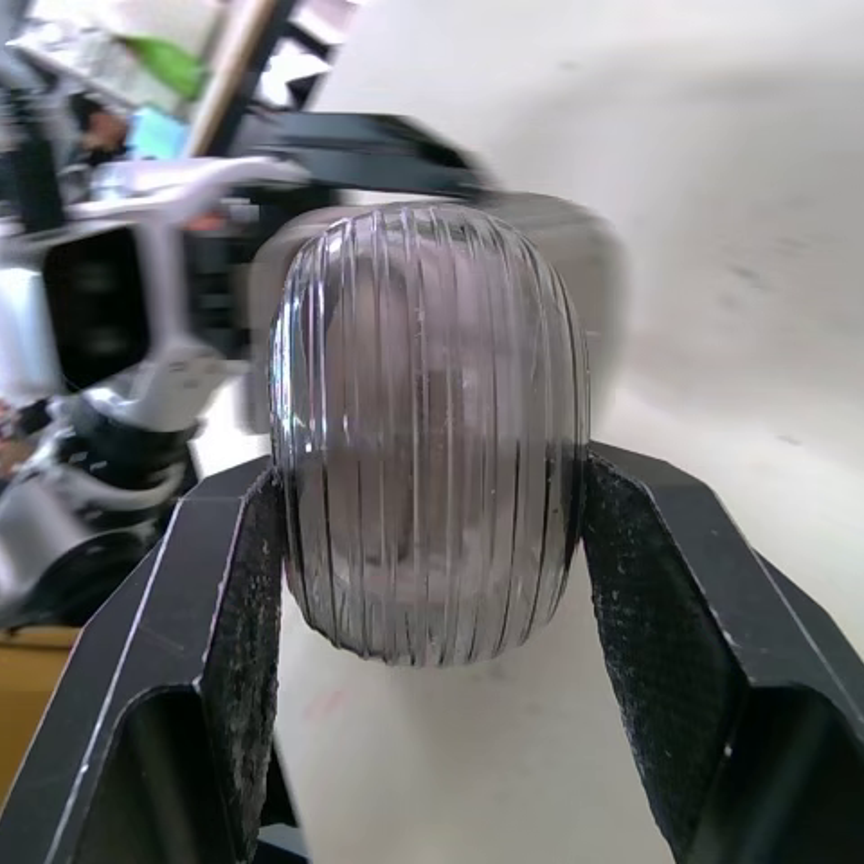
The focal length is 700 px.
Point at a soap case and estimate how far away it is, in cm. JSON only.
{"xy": [429, 432], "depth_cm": 8.4}
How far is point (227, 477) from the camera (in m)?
0.09
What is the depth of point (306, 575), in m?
0.09
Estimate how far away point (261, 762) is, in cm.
7.2
